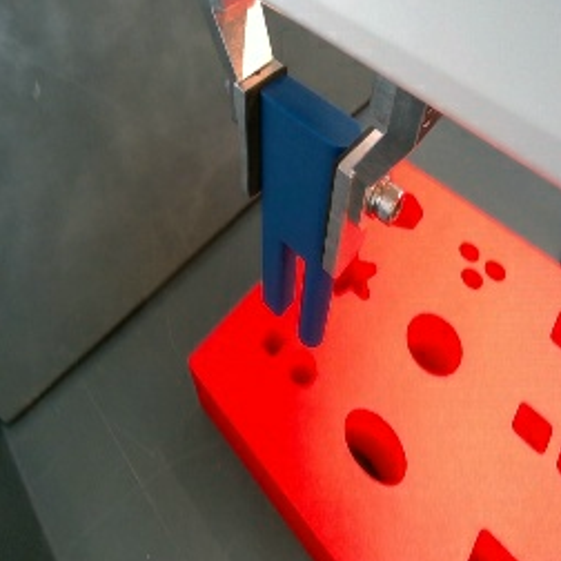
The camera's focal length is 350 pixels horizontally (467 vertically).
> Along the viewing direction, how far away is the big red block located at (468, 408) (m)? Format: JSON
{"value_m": 0.206}
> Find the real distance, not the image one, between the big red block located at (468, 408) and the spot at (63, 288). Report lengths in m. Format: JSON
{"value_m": 0.284}
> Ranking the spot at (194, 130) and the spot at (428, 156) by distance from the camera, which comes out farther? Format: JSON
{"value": "spot at (428, 156)"}
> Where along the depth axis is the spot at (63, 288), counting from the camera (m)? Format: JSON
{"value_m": 0.257}
